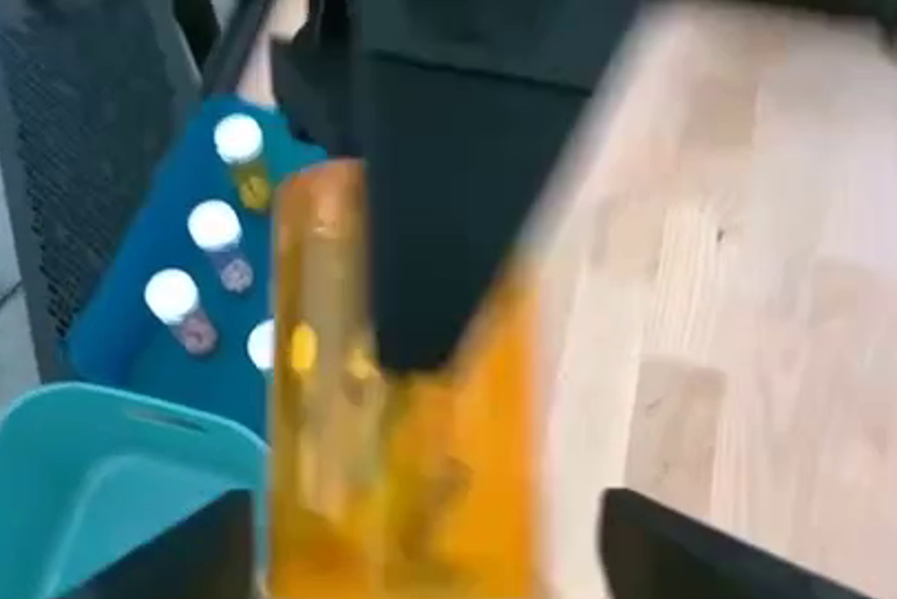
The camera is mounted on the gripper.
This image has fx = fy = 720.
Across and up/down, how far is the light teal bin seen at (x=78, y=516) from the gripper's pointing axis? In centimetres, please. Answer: left by 17.2 cm and down by 14.1 cm
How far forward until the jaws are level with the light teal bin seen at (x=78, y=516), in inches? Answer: about 10.0 in
